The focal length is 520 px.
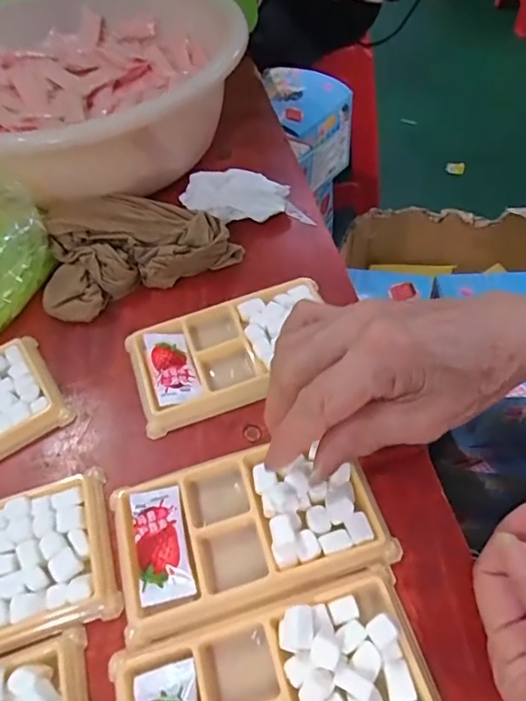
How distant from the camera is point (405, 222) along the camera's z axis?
1006mm

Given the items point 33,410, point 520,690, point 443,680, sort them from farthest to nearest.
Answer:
point 33,410, point 443,680, point 520,690

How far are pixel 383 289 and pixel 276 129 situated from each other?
0.207m

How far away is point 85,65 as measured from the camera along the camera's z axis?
51.1cm

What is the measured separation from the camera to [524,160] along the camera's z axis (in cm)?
150.5

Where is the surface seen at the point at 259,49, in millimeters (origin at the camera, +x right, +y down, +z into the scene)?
(-7, -587, 1006)

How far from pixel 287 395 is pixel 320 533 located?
7.6 centimetres

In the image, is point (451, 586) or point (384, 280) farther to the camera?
point (384, 280)

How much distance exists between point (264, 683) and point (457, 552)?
0.367ft

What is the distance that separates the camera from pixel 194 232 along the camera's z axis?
1.201 feet

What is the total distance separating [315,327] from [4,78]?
422mm

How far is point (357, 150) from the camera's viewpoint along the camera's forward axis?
4.083 feet

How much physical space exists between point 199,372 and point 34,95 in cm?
34.0

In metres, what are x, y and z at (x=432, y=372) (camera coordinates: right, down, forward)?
(0.072, 0.009, 0.218)

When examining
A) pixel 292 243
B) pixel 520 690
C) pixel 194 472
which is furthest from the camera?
pixel 292 243

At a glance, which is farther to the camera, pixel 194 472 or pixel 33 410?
pixel 33 410

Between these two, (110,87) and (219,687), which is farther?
(110,87)

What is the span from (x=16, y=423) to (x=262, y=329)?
162 mm

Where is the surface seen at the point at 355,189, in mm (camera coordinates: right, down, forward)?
(229, -399, 1280)

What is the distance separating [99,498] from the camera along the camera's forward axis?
0.286m

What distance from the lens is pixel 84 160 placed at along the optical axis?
0.361 m

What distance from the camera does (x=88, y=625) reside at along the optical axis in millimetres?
253

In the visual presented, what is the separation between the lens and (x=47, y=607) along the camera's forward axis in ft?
0.817
